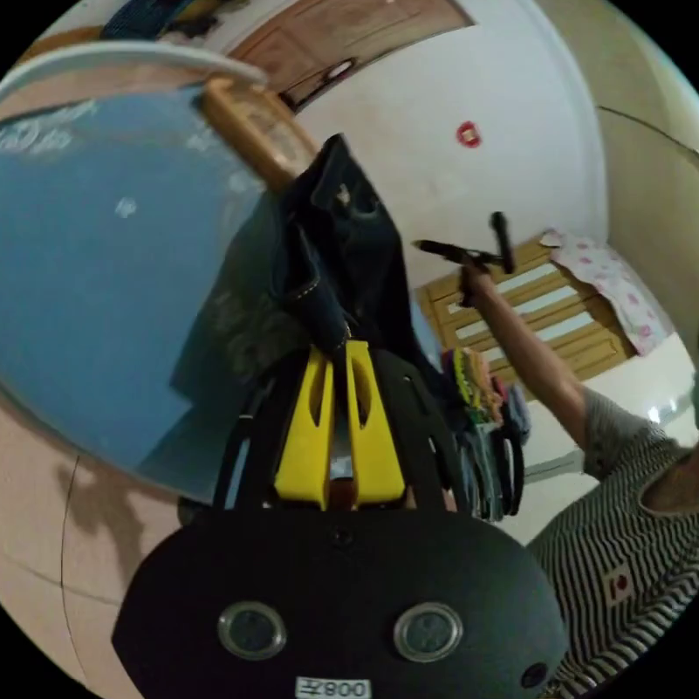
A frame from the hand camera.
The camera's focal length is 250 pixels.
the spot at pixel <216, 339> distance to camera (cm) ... 30.4
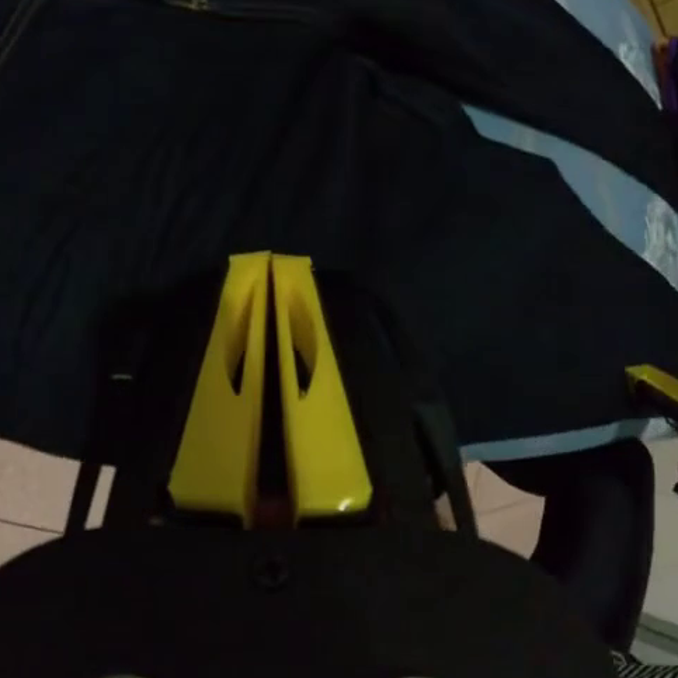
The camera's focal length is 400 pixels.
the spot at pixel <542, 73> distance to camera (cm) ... 43.5
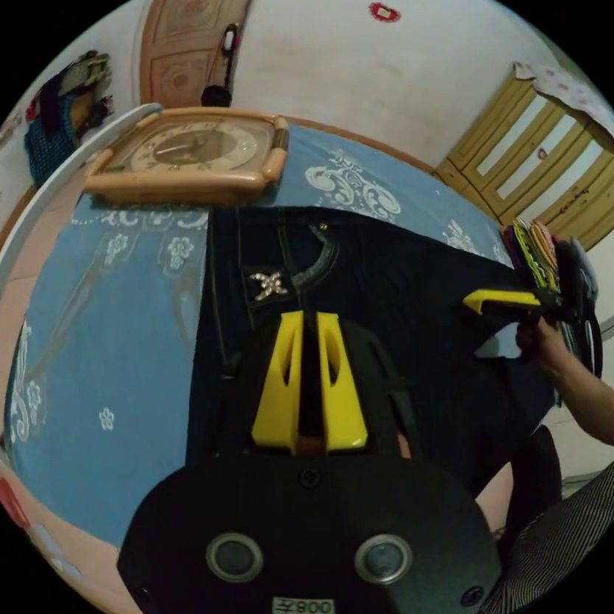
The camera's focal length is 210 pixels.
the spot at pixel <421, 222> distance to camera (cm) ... 56.0
